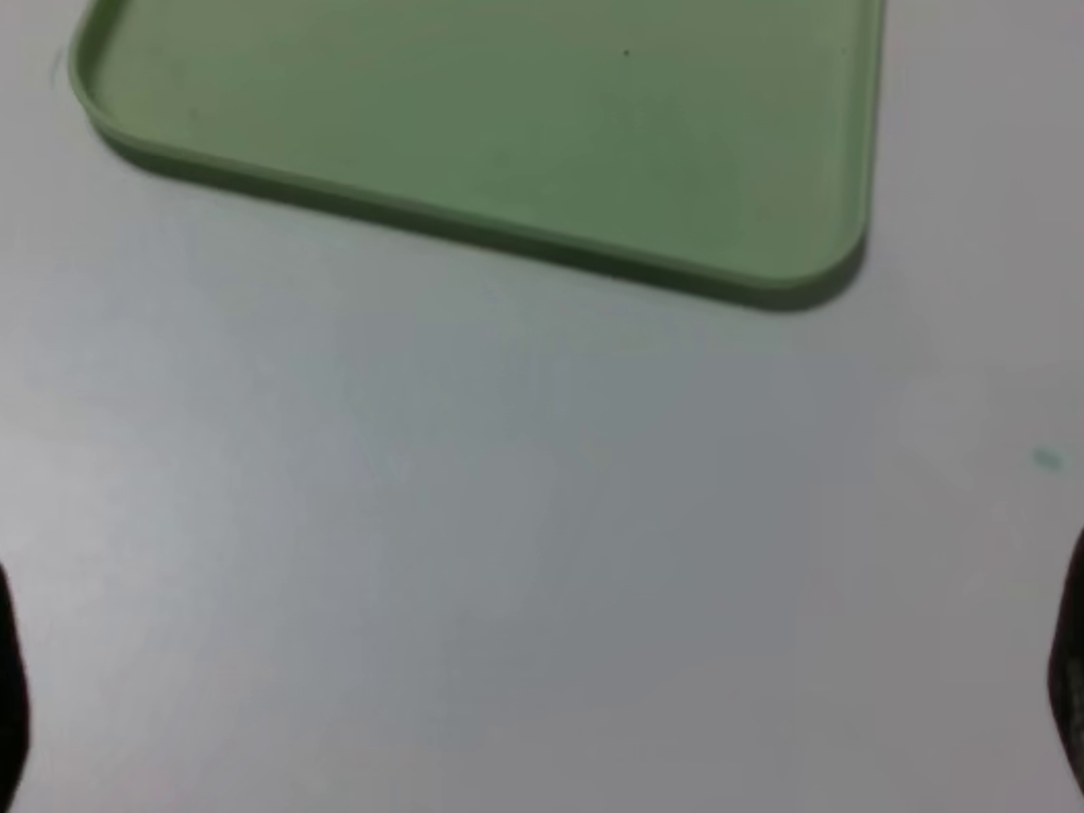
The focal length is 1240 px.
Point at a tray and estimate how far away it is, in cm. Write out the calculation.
Position in the image: (573, 44)
Opposite edges: (90, 13), (876, 65)
Size in the image = sqrt((876 - 90)**2 + (65 - 13)**2) = 788 px
Physical size ~ 28.1 cm
Depth = focal length * physical size / size in the image = 1240 * 28.1 / 788 = 44.2 cm
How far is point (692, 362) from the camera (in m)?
0.404
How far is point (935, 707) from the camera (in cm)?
36.2
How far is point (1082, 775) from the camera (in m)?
0.117
